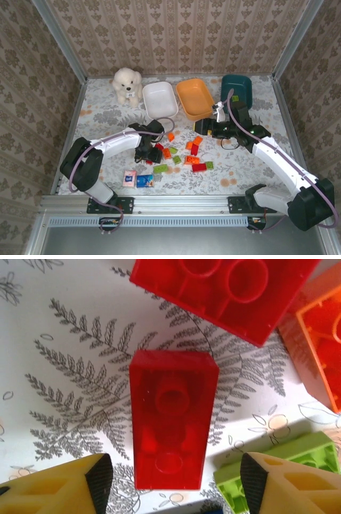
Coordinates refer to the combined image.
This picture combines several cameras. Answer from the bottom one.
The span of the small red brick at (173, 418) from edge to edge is 3.1 cm.
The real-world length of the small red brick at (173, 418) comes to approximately 6.6 cm.
